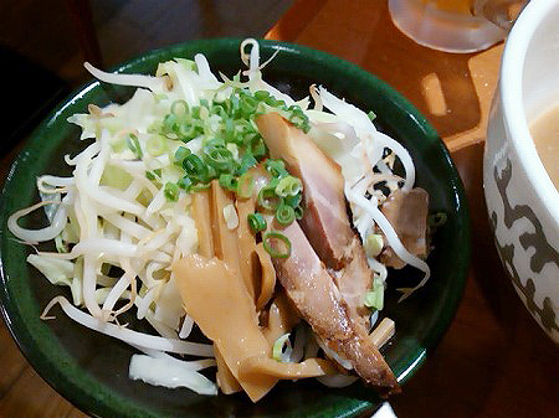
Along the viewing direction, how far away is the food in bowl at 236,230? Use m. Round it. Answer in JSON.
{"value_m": 0.43}
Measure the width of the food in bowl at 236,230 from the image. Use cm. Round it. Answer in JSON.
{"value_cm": 16}
